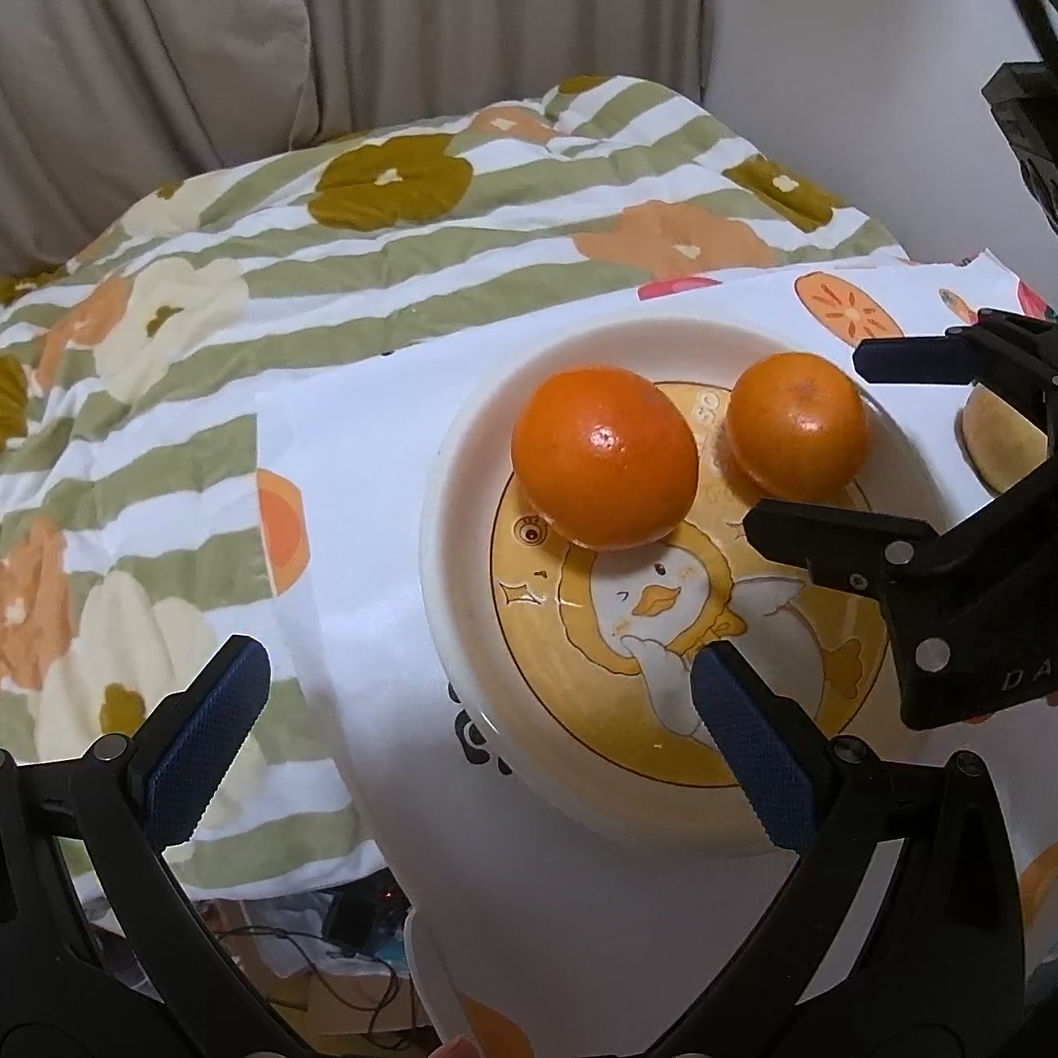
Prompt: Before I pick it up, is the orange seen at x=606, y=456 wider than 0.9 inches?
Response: Yes

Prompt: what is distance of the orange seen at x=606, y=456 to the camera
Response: ~5.2 inches

